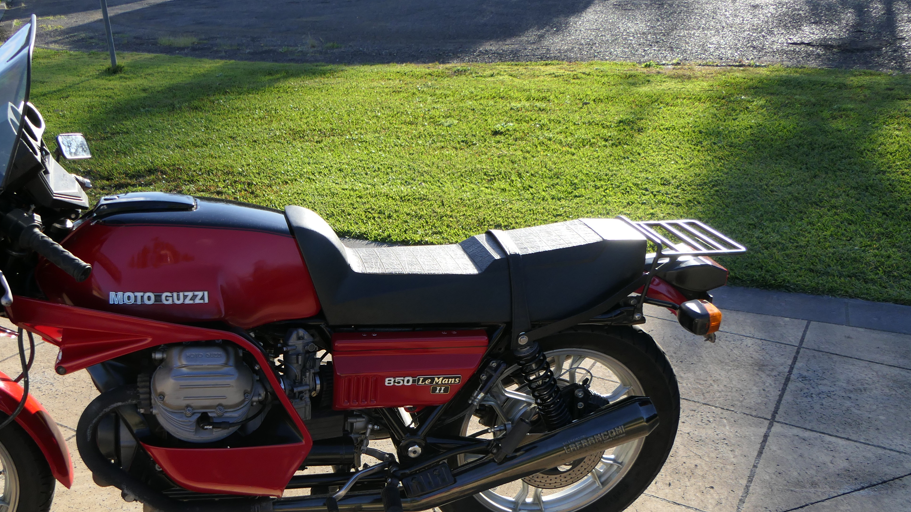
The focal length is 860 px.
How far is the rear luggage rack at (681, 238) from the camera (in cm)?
194.4
